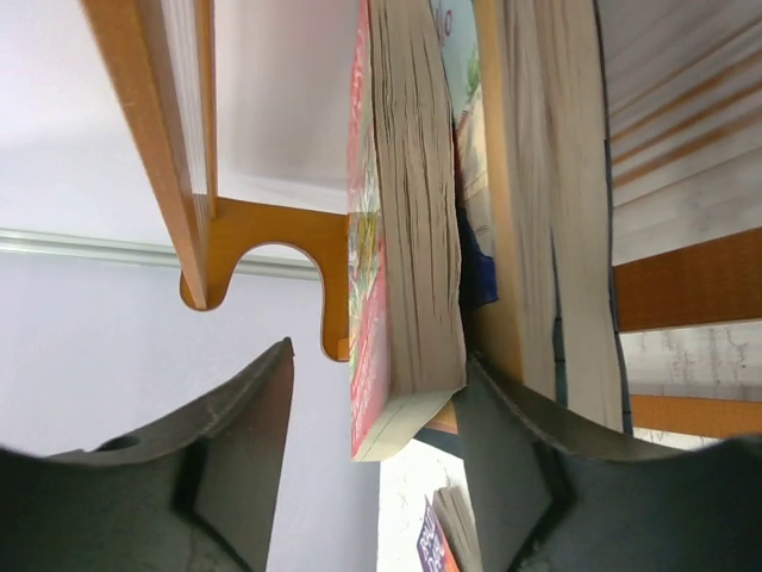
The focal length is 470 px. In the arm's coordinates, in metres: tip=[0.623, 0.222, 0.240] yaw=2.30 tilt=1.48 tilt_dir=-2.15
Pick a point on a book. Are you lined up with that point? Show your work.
Book: pixel (406, 330)
Where the gripper would land if lowered vertically: (372, 352)
Offset right in the image ≈ 0.031 m
Offset up in the image ≈ -0.003 m
Image right, in the arm's axes = (cos(yaw), sin(yaw)) = (cos(2.30), sin(2.30)) = (-0.666, 0.746)
Image up, in the arm's axes = (-sin(yaw), cos(yaw)) = (-0.746, -0.666)
Move = offset right · image right + offset up · image up = 0.031 · (-0.666, 0.746) + (-0.003) · (-0.746, -0.666) = (-0.018, 0.025) m
Goal = tip + move = (0.623, 0.222) + (-0.018, 0.025) = (0.605, 0.247) m
Length of the move = √((-0.018)² + 0.025²) = 0.031 m
Lined up (within 0.02 m)? 0.031 ≥ 0.02, so no
